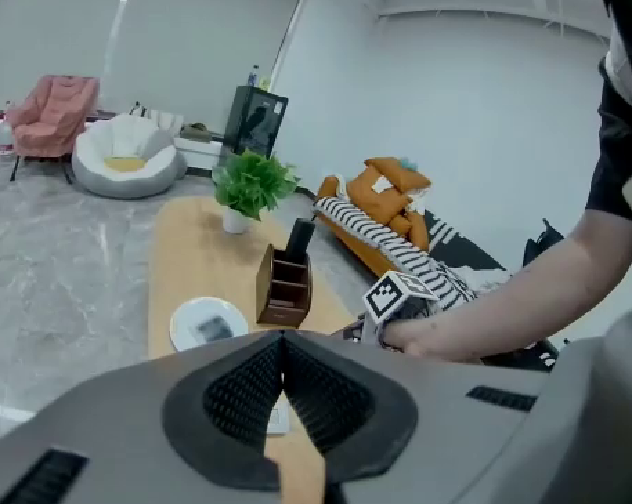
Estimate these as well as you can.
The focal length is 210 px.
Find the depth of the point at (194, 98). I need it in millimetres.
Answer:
1565 millimetres, roughly.
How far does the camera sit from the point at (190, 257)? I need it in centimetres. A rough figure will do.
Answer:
49 centimetres from the camera.
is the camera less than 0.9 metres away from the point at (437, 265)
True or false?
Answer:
false
